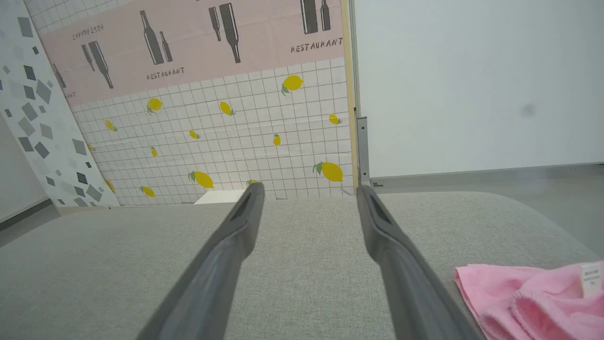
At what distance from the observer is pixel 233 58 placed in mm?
771

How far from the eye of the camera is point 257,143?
0.879m

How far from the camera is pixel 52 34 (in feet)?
2.801

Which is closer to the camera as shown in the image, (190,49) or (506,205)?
(506,205)

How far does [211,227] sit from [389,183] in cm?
83.5

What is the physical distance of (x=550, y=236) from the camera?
278 mm

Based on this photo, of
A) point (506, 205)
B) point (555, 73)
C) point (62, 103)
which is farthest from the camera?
point (62, 103)

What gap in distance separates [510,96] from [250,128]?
94.1cm

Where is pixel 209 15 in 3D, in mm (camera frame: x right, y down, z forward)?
(-292, -490, 731)

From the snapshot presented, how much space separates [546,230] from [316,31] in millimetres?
693

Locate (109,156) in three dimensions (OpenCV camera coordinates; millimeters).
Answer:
(-873, -60, 1039)

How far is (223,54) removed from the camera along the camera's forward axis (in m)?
0.771

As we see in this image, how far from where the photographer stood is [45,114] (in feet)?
3.305

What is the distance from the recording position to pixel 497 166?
3.000 feet

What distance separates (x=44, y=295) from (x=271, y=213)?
0.327m

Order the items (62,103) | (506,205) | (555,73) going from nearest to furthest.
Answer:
(506,205), (555,73), (62,103)

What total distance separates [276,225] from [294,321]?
0.158 metres

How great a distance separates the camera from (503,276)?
21.7cm

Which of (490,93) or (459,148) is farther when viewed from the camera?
(459,148)

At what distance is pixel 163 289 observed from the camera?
0.272 meters

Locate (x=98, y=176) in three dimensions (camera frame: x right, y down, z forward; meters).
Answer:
(-0.980, 0.034, 1.099)

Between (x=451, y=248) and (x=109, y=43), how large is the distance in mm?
1181

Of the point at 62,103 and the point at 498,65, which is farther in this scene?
the point at 62,103
